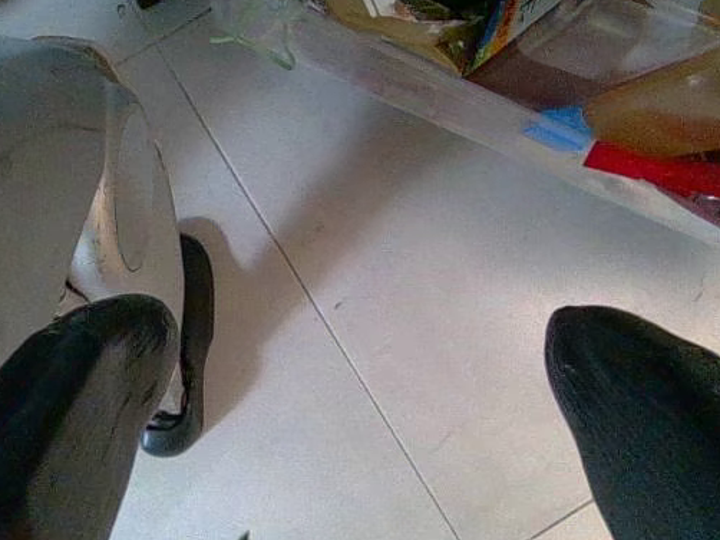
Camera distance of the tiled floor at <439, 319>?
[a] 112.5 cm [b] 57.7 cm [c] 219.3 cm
b
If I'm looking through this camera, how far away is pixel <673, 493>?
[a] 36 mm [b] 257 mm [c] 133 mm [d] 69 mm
d
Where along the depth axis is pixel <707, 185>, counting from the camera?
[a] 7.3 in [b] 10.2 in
b
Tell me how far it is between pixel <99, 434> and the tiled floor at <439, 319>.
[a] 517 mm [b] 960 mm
a
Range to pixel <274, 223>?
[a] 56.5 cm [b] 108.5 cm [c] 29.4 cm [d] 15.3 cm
a
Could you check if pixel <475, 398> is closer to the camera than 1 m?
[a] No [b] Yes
b
